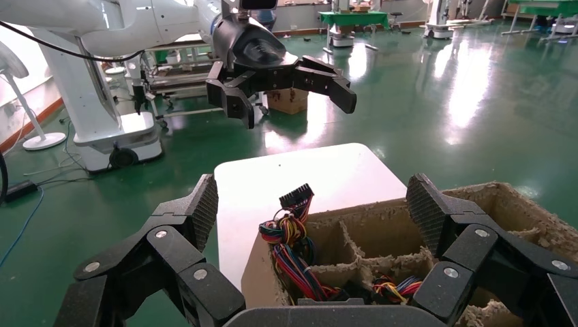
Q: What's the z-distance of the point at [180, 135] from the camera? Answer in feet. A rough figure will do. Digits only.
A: 9
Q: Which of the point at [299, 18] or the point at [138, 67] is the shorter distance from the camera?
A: point at [138, 67]
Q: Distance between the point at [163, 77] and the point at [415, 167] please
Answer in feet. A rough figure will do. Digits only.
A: 8
